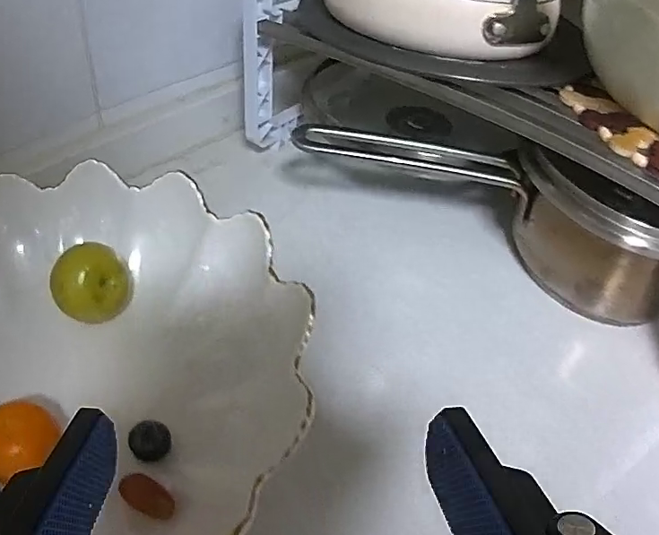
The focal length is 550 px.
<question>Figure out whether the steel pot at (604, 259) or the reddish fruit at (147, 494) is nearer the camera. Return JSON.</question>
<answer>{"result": "reddish fruit"}</answer>
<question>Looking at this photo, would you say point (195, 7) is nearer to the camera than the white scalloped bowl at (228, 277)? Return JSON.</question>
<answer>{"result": false}</answer>
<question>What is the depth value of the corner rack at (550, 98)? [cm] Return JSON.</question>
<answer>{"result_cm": 31.4}</answer>
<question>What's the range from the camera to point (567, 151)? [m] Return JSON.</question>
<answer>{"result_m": 0.285}</answer>
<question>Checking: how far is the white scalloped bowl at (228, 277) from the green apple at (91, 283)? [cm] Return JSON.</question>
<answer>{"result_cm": 7.9}</answer>
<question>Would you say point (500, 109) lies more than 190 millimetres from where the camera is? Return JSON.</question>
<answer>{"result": true}</answer>
